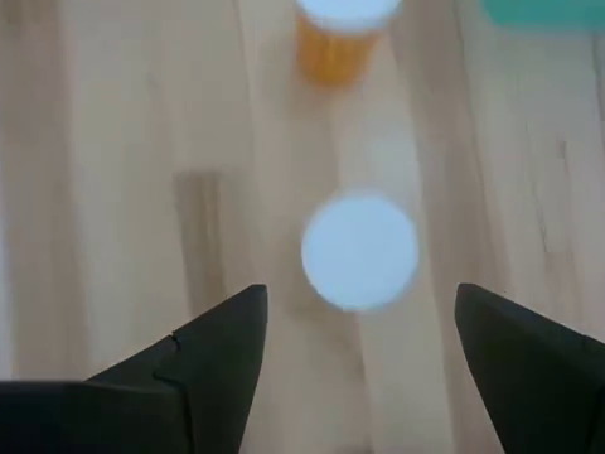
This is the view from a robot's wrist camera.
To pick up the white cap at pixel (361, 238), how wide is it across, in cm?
I'd estimate 4.6 cm.
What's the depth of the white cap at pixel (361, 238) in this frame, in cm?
Maybe 16.2 cm.
